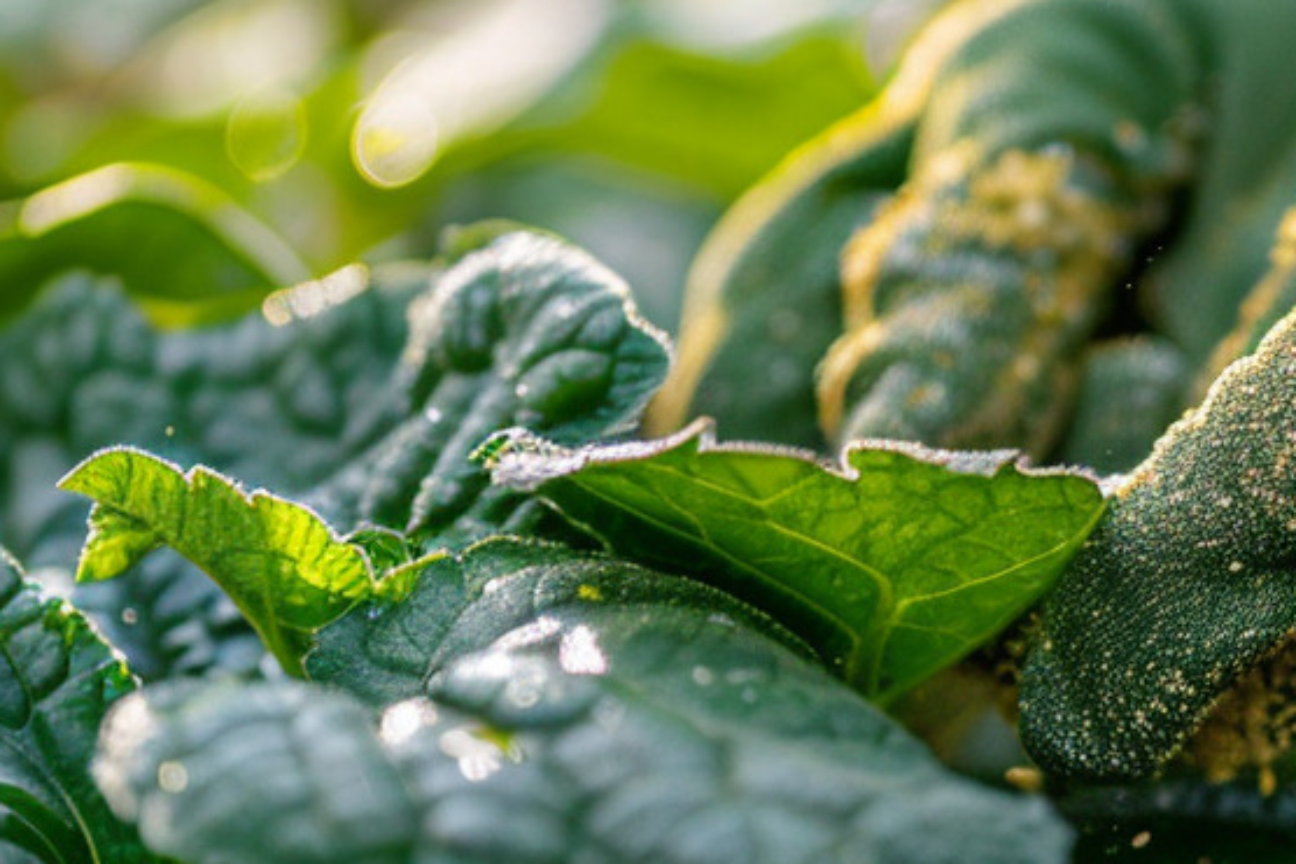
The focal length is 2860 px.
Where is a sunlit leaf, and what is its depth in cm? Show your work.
Pixel: (833, 539)
Endpoints: (499, 480), (1057, 574)
Span in pixels = √((1057 − 499)² + (574 − 480)²) = 566 px
Actual span ≈ 7.3 cm
Distance = focal length × actual span / span in pixels = 2860 × 7.3 / 566 = 36.9 cm
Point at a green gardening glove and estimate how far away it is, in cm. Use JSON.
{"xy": [1166, 103], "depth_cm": 50.2}
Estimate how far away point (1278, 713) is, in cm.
41.9
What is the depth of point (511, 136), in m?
0.631
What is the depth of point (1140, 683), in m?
0.392
